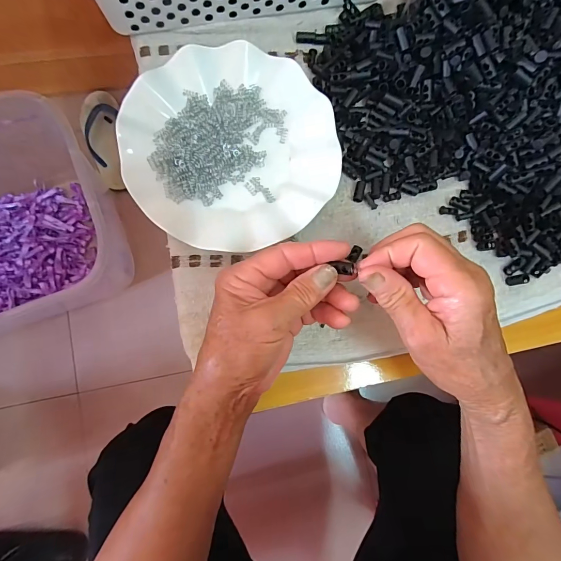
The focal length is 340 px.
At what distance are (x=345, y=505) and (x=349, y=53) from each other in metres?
0.82

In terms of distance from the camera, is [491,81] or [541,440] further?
[541,440]

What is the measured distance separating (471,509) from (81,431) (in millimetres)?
747

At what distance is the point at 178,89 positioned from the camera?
30.6 cm

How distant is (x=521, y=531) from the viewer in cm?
25.3

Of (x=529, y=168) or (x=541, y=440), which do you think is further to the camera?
(x=541, y=440)

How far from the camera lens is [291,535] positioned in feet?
2.36

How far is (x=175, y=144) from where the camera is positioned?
0.30 meters

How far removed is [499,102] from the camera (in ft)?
1.00

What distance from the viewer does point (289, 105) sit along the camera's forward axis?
317 millimetres

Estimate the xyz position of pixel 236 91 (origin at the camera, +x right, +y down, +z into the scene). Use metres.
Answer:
(-0.040, -0.173, 0.316)

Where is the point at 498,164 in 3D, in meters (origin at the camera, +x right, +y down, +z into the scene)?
(0.199, -0.106, 0.315)

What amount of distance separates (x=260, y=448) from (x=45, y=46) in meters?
0.93

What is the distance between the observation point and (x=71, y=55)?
0.72 m

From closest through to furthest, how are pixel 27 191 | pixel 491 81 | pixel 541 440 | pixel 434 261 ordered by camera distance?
pixel 434 261, pixel 491 81, pixel 541 440, pixel 27 191

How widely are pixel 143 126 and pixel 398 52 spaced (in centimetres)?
23.3

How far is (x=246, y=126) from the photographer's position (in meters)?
0.32

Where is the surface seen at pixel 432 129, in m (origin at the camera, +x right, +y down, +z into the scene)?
(0.145, -0.144, 0.328)

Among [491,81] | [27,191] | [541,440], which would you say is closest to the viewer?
[491,81]

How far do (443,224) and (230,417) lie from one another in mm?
259

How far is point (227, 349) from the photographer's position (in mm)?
220

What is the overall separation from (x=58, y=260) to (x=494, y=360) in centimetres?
79.5

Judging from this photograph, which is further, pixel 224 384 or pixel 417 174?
pixel 417 174
